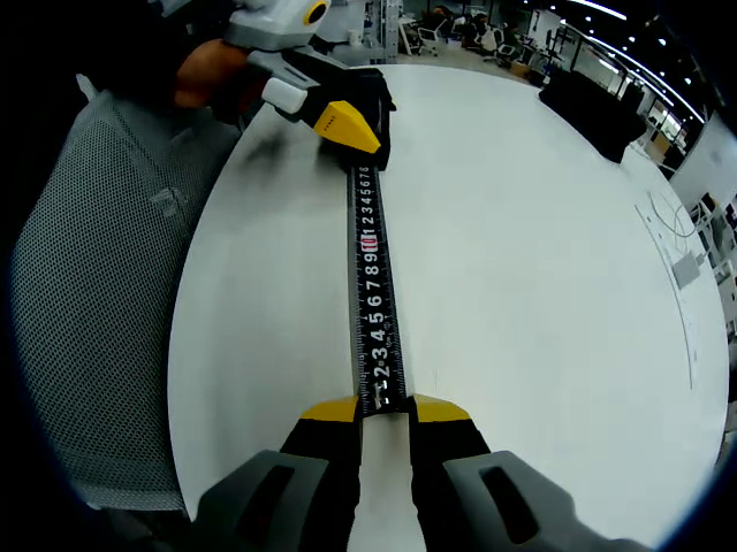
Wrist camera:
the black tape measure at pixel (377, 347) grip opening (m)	0.022
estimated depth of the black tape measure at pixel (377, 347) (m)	0.126
